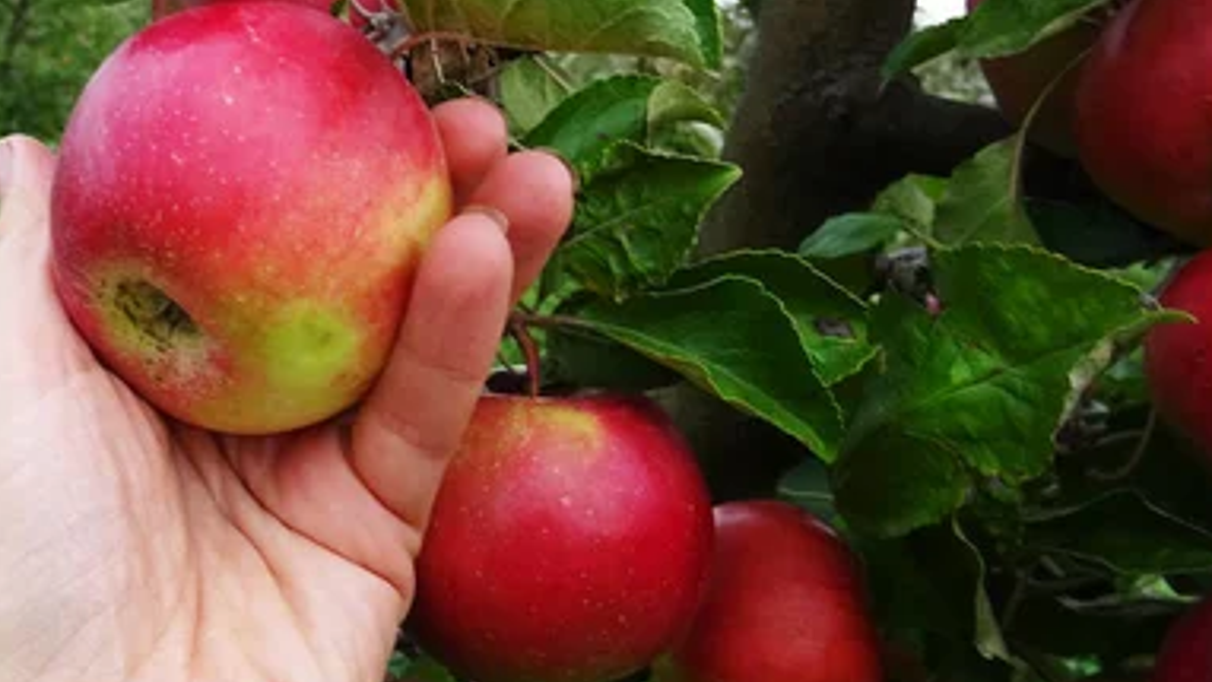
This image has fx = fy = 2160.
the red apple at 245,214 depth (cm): 38
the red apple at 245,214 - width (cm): 8
